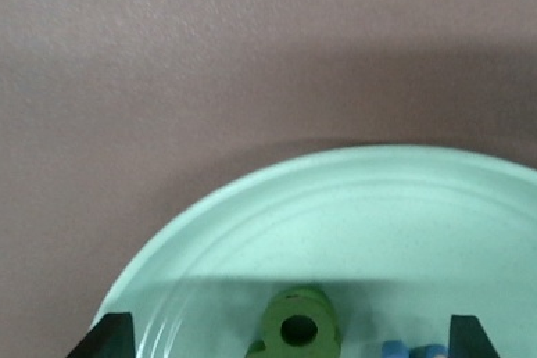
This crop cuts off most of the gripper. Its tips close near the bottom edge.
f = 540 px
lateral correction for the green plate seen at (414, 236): Right by 3.8 centimetres
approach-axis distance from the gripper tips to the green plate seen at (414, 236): 0.9 centimetres
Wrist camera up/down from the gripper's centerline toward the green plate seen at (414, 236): Up
